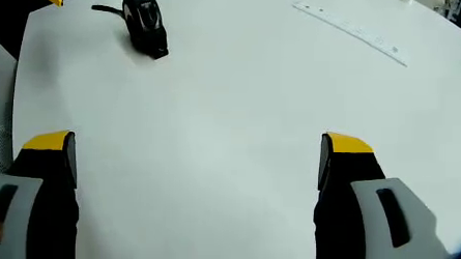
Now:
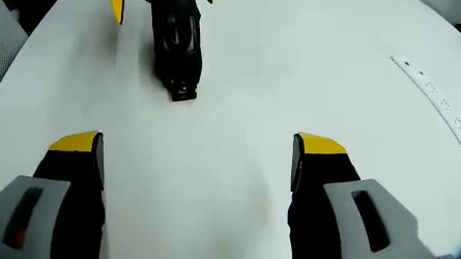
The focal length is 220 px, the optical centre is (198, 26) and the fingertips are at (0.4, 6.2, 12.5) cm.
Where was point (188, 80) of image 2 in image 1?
[161, 44]
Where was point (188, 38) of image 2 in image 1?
[155, 18]
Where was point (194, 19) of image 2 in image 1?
[155, 5]
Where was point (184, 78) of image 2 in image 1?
[158, 43]
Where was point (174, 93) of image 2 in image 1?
[154, 54]
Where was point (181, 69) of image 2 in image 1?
[154, 39]
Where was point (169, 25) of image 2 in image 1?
[145, 10]
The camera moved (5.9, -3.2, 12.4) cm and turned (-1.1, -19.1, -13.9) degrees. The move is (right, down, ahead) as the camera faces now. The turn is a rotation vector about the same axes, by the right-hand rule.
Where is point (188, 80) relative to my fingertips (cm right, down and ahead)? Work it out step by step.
In image 1: (161, 44)
Lens distortion: small
With the camera's turn undone = (161, 44) rotated by (1.1, 19.1, 13.9) degrees = (232, 39)
Disparity in x = 232 - 188 = 44 px
Pixels from centre = 232 - 198 = 34 px
Depth = (focal length * move right - pixels from centre * move ahead) / disparity = (220 * 5.9 - 34 * 12.4) / 44 = (1298 - 421.6) / 44 = 876.4 / 44 = 19.9 cm
Right of the camera = (x - centre x) * depth / focal length = (188 - 198) * 19.9 / 220 = -0.9 cm
Down from the camera = (y - centre y) * depth / focal length = (80 - 26) * 19.9 / 220 = 4.9 cm
From the fingertips = (right, down, depth) - fingertips = (-0.9, 4.9, 19.9) - (0.4, 6.2, 12.5) = (-1.3, -1.3, 7.4) cm
If I closed now, would that point be between the fingertips? no
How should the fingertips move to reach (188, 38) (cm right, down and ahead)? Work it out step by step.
In image 1: (155, 18)
Lens distortion: small
With the camera's turn undone = (155, 18) rotated by (1.1, 19.1, 13.9) degrees = (232, 13)
Disparity in x = 232 - 188 = 44 px
Pixels from centre = 232 - 198 = 34 px
Depth = (focal length * move right - pixels from centre * move ahead) / disparity = (220 * 5.9 - 34 * 12.4) / 44 = (1298 - 421.6) / 44 = 876.4 / 44 = 19.9 cm
Right of the camera = (x - centre x) * depth / focal length = (188 - 198) * 19.9 / 220 = -0.9 cm
Down from the camera = (y - centre y) * depth / focal length = (38 - 26) * 19.9 / 220 = 1.1 cm
From the fingertips = (right, down, depth) - fingertips = (-0.9, 1.1, 19.9) - (0.4, 6.2, 12.5) = (-1.3, -5.1, 7.4) cm
If I closed now, would that point be between the fingertips? no
